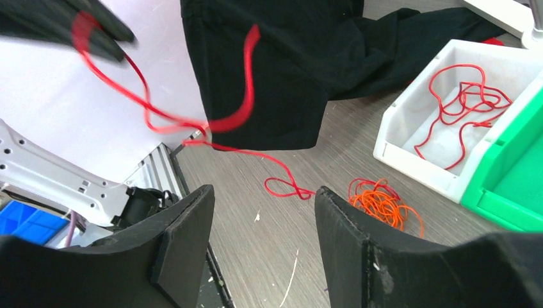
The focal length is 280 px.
required lateral move for the black garment at pixel (330, 54):
right
the white bin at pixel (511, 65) left/right of gripper:
right
lens-to-white bin distance:
0.32 m
the black garment at pixel (330, 54) along-axis distance ahead of gripper:
0.31 m
